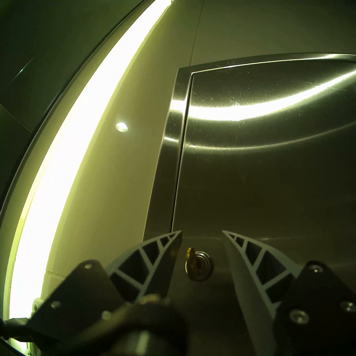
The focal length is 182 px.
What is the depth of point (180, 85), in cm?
25.1
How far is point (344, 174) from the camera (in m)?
0.14
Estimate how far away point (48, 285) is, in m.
0.16
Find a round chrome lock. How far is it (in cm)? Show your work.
Position in the image: (202, 263)
Edges: (196, 282), (202, 251)
Size in pixels = sqrt((202 - 196)^2 + (282 - 251)^2) = 32 px
Actual size: about 2.3 cm
Distance = focal length * actual size / size in pixels = 182 * 2.3 / 32 = 13.1 cm
